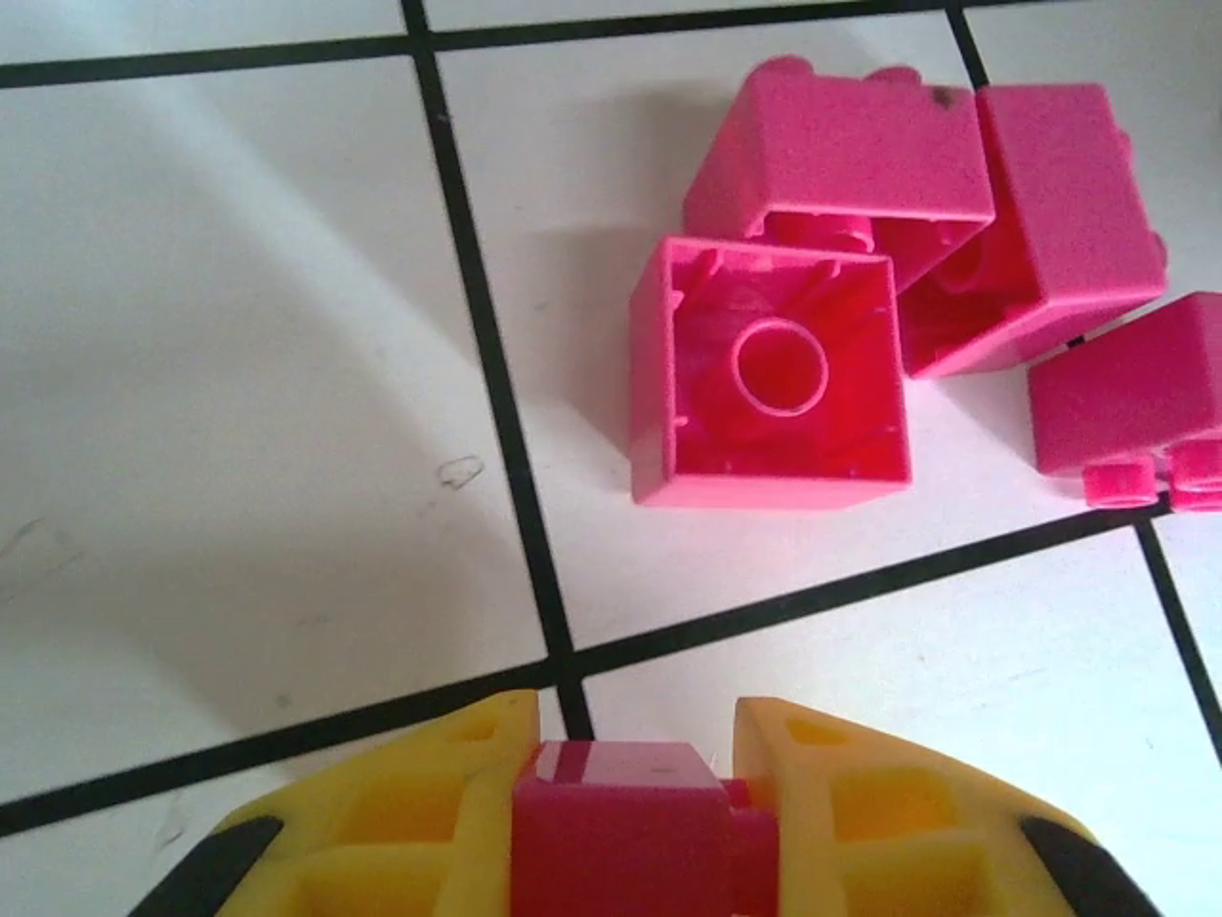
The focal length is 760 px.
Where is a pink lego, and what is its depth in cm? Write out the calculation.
Position in the image: (1127, 405)
Edges: (1125, 325), (1125, 507)
Apparent size = 507 - 325 = 182 px
Physical size ≈ 2.8 cm
Depth = focal length * physical size / apparent size = 760 * 2.8 / 182 = 11.7 cm
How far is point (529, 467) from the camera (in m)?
0.110
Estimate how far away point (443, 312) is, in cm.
11.2
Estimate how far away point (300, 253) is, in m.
0.110
